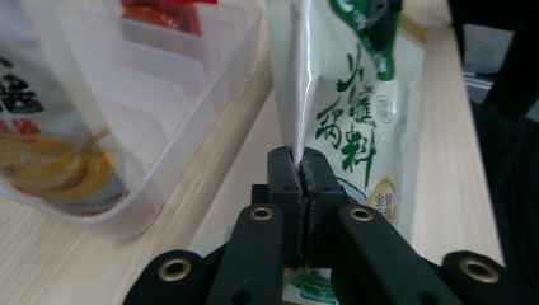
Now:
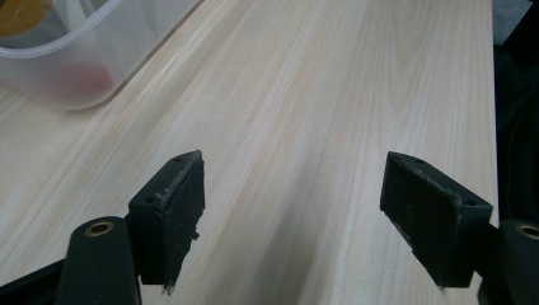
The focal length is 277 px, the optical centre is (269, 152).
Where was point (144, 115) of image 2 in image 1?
[181, 231]
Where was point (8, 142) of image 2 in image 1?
[76, 273]
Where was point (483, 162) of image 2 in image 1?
[484, 231]
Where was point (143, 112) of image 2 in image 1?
[180, 229]
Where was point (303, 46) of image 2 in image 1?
hidden
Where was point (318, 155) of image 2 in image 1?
hidden
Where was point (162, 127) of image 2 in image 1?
[197, 241]
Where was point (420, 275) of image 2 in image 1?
out of view
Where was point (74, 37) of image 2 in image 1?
[132, 196]
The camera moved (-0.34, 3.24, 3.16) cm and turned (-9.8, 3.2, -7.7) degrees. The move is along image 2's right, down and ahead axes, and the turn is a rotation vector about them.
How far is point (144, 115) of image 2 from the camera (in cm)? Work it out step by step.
In image 1: (181, 231)
Lens distortion: small
Without the rotation = (181, 231) rotated by (9.8, -3.2, 7.7) degrees = (160, 170)
Shift in y = 170 − 115 = 55 px
Pixels from centre = 170 − 152 = 18 px
Depth = (focal length × move down − pixels from centre × move ahead) / shift = (277 × 3.24 − 18 × 3.16) / 55 = (897.48 − 56.88) / 55 = 840.6 / 55 = 15.3 cm
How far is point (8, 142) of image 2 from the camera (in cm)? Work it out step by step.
In image 1: (76, 273)
Lens distortion: small
Without the rotation = (76, 273) rotated by (9.8, -3.2, 7.7) degrees = (51, 197)
Shift in y = 197 − 142 = 55 px
Pixels from centre = 197 − 152 = 45 px
Depth = (focal length × move down − pixels from centre × move ahead) / shift = (277 × 3.24 − 45 × 3.16) / 55 = (897.48 − 142.2) / 55 = 755.28 / 55 = 13.7 cm
